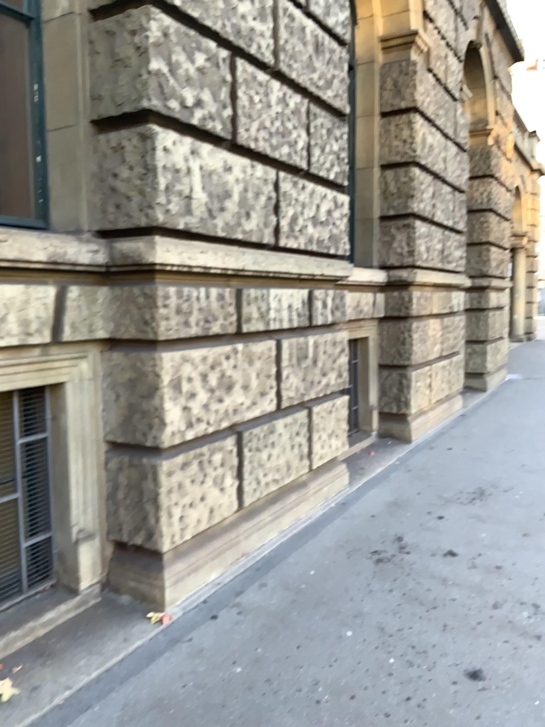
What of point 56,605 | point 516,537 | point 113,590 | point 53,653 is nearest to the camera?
point 53,653

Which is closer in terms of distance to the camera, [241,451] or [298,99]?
[241,451]

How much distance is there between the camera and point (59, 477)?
2883mm

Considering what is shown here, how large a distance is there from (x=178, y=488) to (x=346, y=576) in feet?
3.46

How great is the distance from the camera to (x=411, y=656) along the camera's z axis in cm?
257

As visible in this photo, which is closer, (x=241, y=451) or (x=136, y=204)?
(x=136, y=204)

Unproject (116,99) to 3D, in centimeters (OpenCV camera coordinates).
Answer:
(-71, -118, 280)

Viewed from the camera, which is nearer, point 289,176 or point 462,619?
point 462,619

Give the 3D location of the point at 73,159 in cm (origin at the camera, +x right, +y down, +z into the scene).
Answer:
(-95, -94, 292)

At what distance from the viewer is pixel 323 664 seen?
2514 mm

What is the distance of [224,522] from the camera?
11.1 feet

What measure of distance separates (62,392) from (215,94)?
1.69 meters

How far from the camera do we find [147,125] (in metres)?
2.75

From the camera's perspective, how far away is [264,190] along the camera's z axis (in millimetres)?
3557

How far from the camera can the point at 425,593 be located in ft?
10.2

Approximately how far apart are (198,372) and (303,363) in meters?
1.20

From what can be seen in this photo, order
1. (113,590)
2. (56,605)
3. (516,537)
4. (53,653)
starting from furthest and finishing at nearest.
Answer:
(516,537)
(113,590)
(56,605)
(53,653)

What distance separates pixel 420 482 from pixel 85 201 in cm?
336

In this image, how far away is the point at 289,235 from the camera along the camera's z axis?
3.85 metres

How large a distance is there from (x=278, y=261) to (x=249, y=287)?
0.33m

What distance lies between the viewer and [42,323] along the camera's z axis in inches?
103

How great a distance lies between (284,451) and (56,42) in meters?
2.58

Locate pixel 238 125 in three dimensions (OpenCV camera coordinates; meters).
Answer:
(-0.18, -1.25, 3.31)
